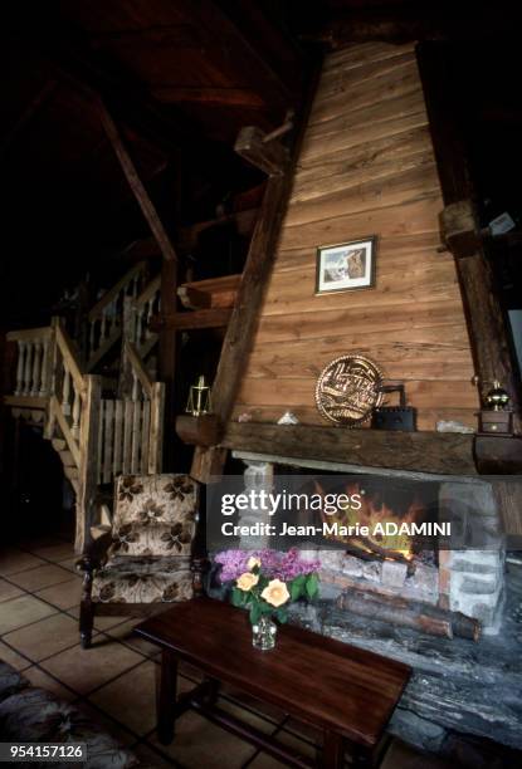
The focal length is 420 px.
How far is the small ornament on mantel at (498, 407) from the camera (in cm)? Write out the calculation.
Edges: (494, 380), (496, 434)
Actual span ≈ 28.6 cm
Apparent span = √((496 − 494)² + (434 − 380)²) = 54 px
Depth = focal length × actual span ÷ apparent span = 420 × 28.6 ÷ 54 = 222.4 cm
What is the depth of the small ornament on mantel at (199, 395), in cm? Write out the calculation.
Edges: (202, 374), (195, 416)
Actual span ≈ 37.2 cm
Apparent span = √((202 − 195)² + (416 − 374)²) = 43 px
Depth = focal length × actual span ÷ apparent span = 420 × 37.2 ÷ 43 = 363.3 cm
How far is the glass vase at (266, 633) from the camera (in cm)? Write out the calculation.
Edges: (264, 615), (264, 651)
Actual span ≈ 17.7 cm
Apparent span = 651 − 615 = 36 px
Depth = focal length × actual span ÷ apparent span = 420 × 17.7 ÷ 36 = 206.5 cm
